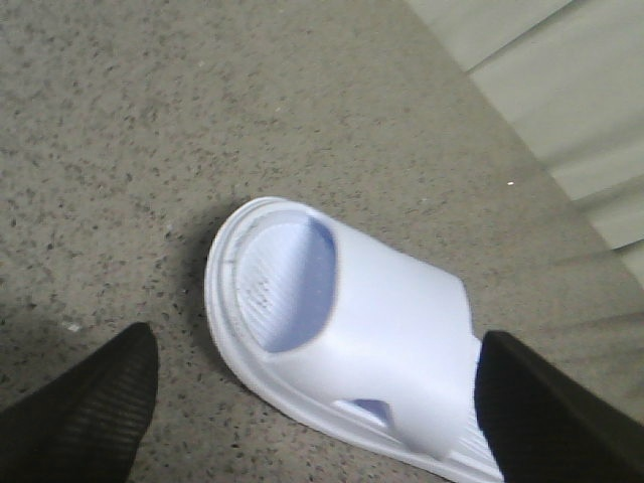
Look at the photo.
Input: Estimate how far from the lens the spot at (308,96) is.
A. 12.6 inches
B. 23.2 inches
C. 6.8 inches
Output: A
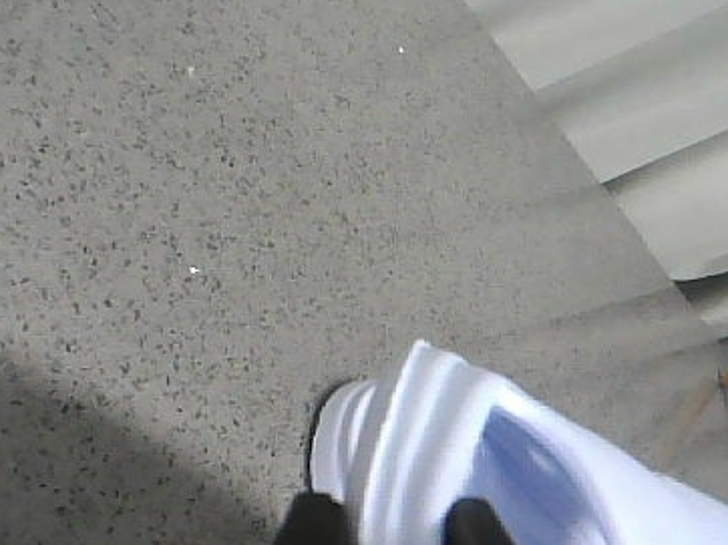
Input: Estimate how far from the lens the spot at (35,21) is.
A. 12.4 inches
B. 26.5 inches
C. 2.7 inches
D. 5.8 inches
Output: A
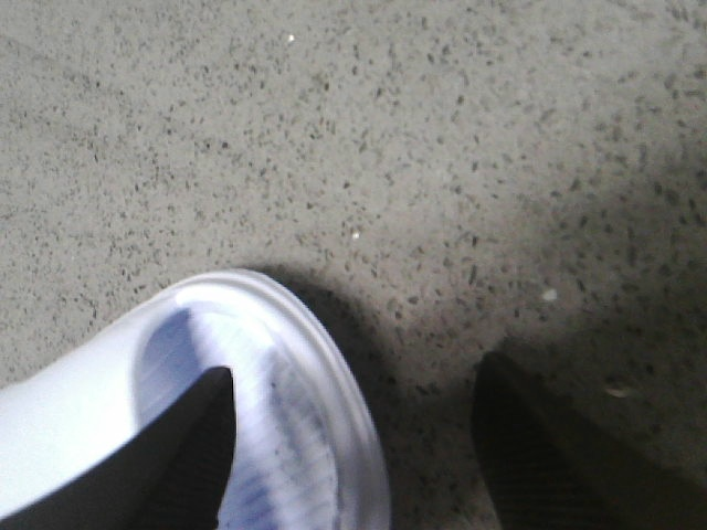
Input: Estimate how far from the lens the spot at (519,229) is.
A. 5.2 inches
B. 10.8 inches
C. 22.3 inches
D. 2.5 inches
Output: A
